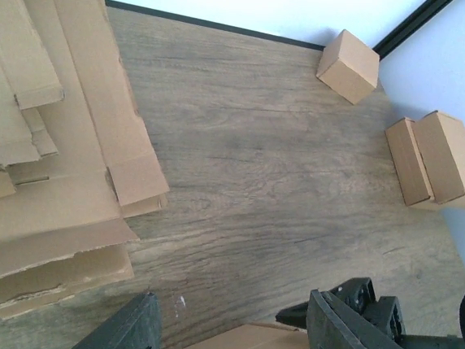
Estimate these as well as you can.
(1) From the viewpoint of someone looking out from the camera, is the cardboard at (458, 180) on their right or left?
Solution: right
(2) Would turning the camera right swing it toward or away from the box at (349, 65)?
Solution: toward
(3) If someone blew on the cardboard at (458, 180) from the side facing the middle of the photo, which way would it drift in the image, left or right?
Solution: right
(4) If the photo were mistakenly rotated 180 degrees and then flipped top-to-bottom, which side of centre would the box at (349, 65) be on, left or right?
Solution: left
